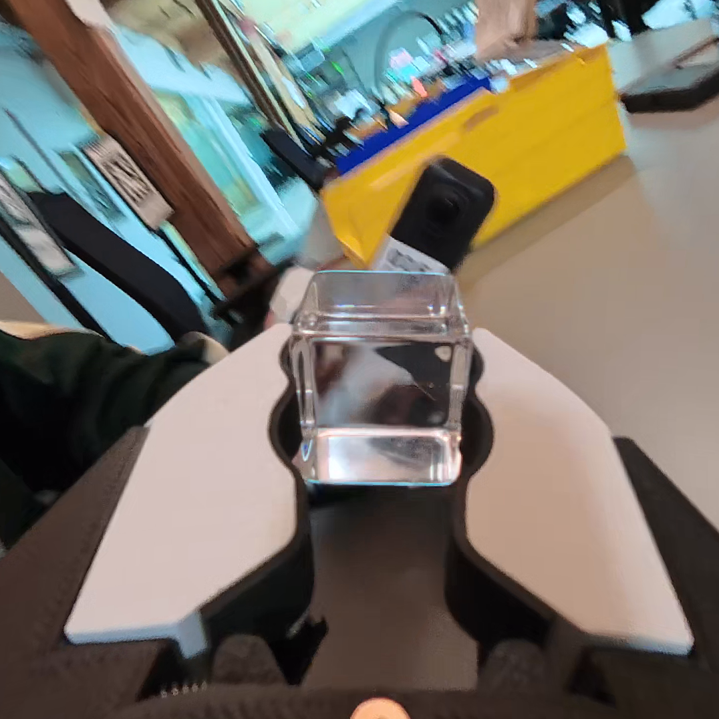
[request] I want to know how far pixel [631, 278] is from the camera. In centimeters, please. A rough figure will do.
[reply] approx. 33 cm
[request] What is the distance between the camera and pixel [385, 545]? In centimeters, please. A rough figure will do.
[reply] approx. 26 cm
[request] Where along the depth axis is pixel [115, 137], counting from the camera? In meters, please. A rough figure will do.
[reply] approx. 1.71 m
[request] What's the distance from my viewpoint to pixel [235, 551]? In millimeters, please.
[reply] approx. 73 mm
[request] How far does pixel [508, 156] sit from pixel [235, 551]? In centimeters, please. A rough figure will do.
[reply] approx. 50 cm
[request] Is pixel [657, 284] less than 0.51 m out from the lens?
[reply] yes
